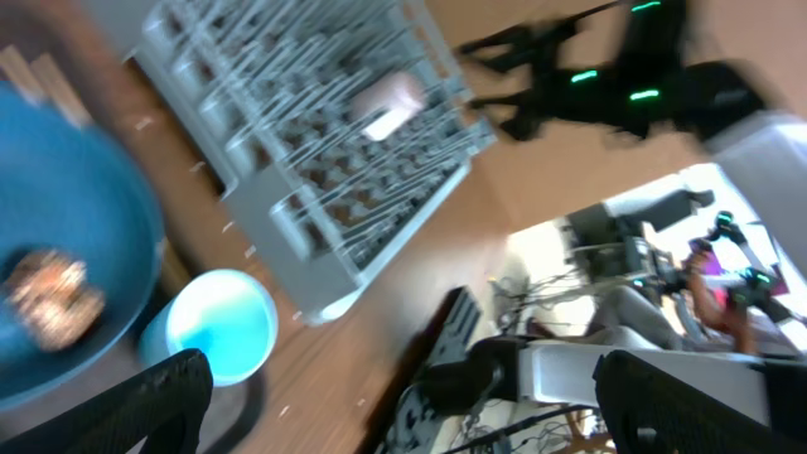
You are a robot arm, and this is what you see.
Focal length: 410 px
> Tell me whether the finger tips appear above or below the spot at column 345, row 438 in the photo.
above
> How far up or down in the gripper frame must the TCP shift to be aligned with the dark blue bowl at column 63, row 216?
down: 0.054 m
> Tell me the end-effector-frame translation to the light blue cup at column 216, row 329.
left: 0.156 m; down: 0.150 m; forward: 0.192 m
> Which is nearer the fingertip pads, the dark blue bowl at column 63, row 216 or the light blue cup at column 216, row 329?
the light blue cup
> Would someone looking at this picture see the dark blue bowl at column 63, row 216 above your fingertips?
yes
